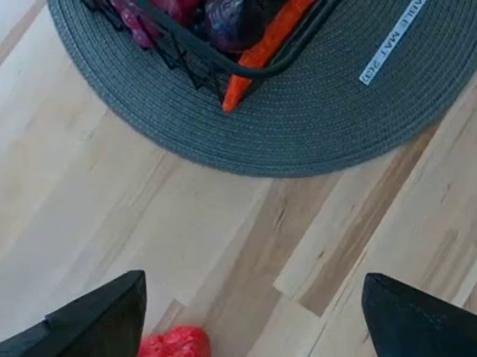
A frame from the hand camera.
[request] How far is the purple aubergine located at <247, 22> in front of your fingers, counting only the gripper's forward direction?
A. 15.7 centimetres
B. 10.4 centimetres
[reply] A
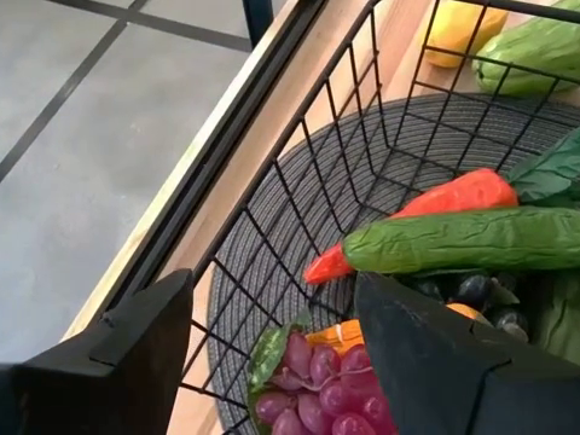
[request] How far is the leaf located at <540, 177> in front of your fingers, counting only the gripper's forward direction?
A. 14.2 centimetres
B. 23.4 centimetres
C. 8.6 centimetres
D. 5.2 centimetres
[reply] A
